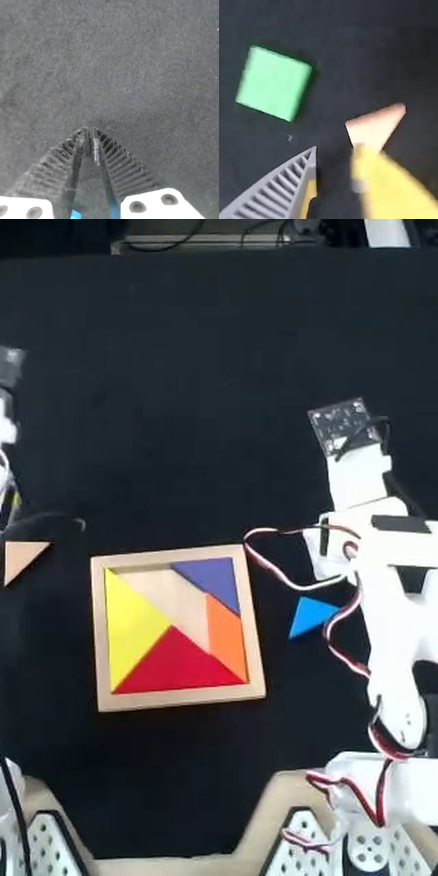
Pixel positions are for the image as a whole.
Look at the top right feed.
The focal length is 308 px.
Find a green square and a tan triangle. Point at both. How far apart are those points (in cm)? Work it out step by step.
Green square: at (274, 82), depth ≈ 17.0 cm
Tan triangle: at (375, 125), depth ≈ 17.6 cm
Difference across the image ≈ 6.2 cm
Depth difference = 17.6 - 17.0 = 0.6 cm
Straight-line distance = sqrt(difference across the image^2 + depth difference^2) = sqrt(6.2^2 + 0.6^2) = 6.2 cm
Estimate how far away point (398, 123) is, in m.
0.17
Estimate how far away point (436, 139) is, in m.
0.17
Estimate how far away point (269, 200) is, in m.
0.10
